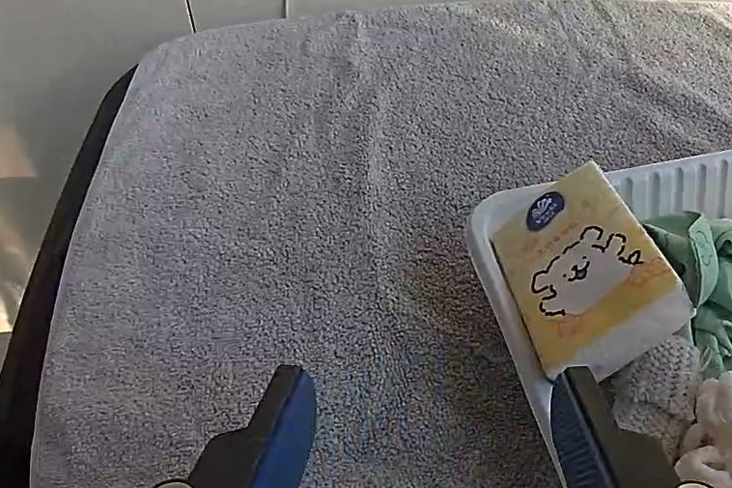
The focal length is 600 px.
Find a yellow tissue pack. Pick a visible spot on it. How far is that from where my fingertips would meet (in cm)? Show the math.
Where the fingertips would meet: pixel (427, 387), depth ≈ 13.1 cm
Yellow tissue pack: pixel (598, 296), depth ≈ 18.8 cm
Ahead = object depth - fingertip depth = 18.8 - 13.1 = 5.7 cm
Right of the fingertips ≈ 5.5 cm
Down from the fingertips ≈ -1.4 cm
Total distance = √(ahead² + right² + down²) = √(5.7² + 5.5² + (-1.4)²) = 8.0 cm
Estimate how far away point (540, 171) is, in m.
0.310
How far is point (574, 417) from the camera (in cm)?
10.2
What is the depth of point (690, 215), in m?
0.227
